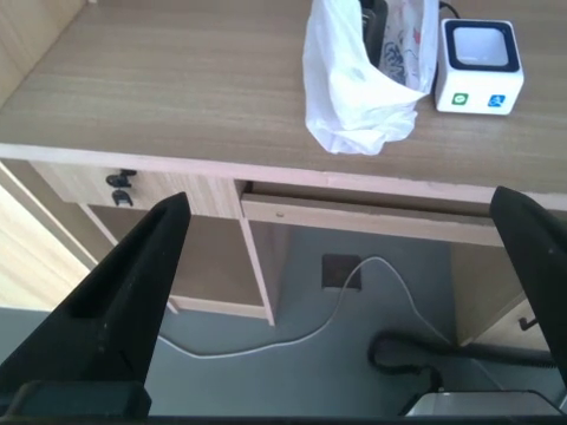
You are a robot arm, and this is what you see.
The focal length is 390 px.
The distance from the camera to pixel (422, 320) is 104 centimetres.
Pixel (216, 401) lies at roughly 95 centimetres from the camera.
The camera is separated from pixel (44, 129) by 50 centimetres.
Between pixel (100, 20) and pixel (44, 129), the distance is 25 centimetres.
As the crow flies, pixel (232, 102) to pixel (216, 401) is 75 centimetres.
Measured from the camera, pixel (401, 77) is 46 centimetres away.
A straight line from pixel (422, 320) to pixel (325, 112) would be 80 centimetres long.
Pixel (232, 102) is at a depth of 52 centimetres.
